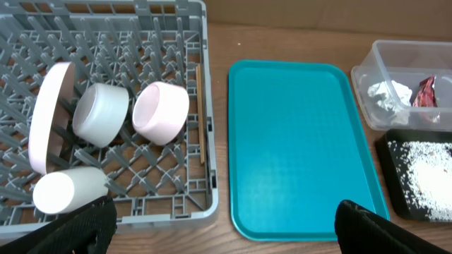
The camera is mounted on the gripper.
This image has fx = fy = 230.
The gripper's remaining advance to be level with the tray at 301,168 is 31.7 centimetres.
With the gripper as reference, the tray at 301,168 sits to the right.
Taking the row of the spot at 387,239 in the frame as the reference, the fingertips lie above it.
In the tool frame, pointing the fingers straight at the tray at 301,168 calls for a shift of 15.6 centimetres right and 21.2 centimetres down.
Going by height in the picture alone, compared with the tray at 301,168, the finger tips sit lower.
